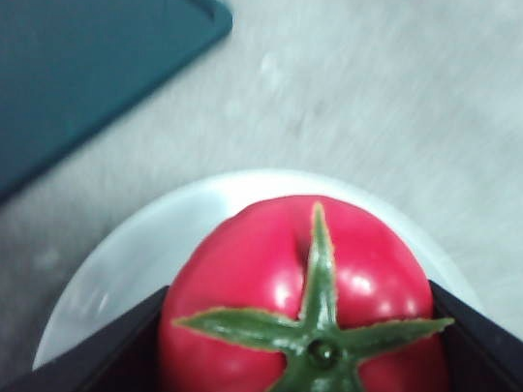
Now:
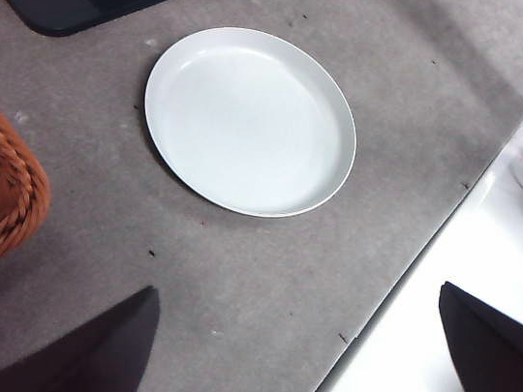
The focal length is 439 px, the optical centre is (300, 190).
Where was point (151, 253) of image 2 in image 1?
out of view
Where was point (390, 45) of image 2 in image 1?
[464, 114]
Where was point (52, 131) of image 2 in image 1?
out of view
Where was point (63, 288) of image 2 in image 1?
out of view
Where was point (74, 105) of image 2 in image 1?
out of view
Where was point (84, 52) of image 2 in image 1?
out of view
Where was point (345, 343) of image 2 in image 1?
out of view
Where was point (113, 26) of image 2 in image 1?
out of view
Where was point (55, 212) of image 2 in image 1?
out of view
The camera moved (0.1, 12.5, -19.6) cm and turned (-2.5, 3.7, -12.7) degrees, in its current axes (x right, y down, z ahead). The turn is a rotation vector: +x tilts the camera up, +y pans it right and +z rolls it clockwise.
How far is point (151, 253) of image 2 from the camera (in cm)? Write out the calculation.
In image 1: out of view, so can't triangulate
Estimated depth ≈ 31.7 cm
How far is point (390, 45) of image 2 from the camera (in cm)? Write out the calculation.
In image 1: (464, 114)
Lens distortion: small
Corrected for the turn = (464, 114) rotated by (2.5, -3.7, 12.7) degrees = (448, 131)
Shift in y = 131 − 45 = 86 px
Pixels from centre = 131 − 190 = -59 px
Depth = (focal length × move down − pixels from centre × move ahead) / shift = (439 × 12.5 − (-59) × (-19.6)) / 86 = (5487.5 − 1156.4) / 86 = 4331.1 / 86 = 50.4 cm
